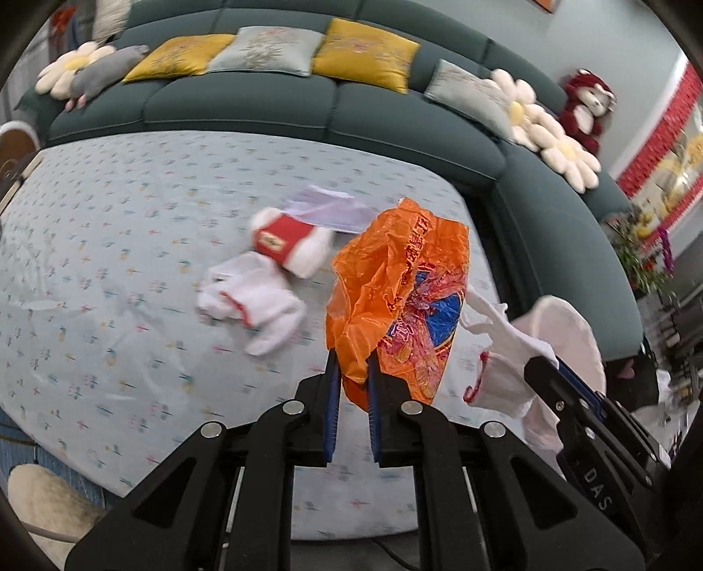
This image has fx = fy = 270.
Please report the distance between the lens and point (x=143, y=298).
23.6 cm
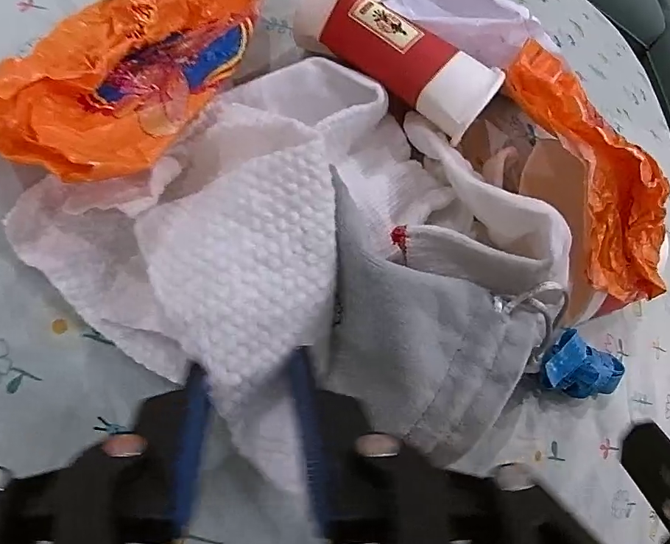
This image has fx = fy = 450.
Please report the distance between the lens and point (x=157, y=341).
13.1 cm
